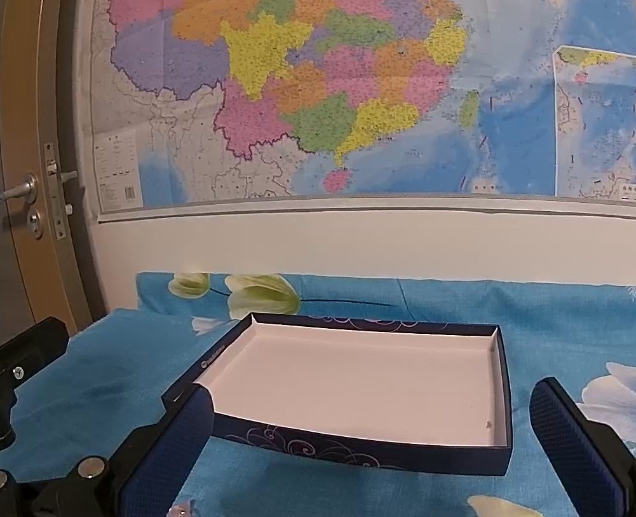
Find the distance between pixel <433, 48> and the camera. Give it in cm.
About 40.5 cm.
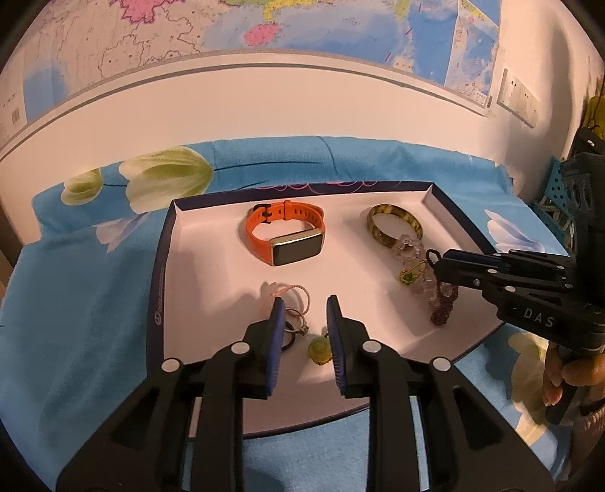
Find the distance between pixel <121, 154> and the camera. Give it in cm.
About 21.1 cm.
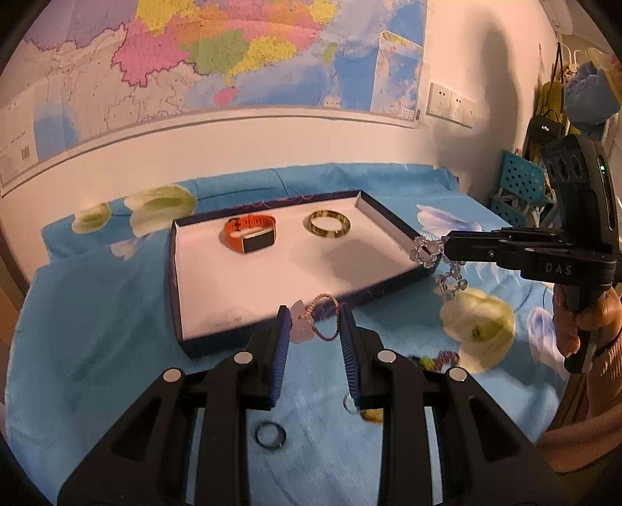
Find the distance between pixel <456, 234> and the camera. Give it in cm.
About 17.1 cm.
